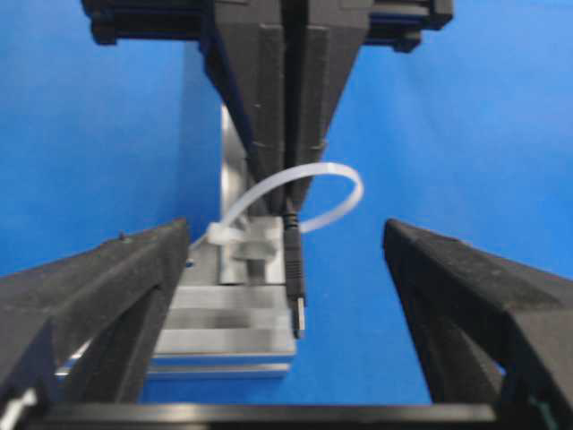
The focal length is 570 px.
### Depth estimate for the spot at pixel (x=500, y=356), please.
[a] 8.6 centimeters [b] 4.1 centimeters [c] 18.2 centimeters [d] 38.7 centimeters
[a]

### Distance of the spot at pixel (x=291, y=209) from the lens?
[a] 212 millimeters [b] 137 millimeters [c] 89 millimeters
[a]

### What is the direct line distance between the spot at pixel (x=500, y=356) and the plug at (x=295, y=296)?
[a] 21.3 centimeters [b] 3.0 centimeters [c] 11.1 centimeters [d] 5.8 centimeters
[c]

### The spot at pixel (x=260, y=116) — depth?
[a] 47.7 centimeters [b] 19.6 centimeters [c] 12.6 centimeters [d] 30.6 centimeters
[b]

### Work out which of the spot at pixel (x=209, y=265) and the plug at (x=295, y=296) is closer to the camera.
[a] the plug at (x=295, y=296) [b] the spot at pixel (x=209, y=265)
[a]

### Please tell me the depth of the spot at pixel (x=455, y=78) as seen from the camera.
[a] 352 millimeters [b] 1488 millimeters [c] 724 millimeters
[a]

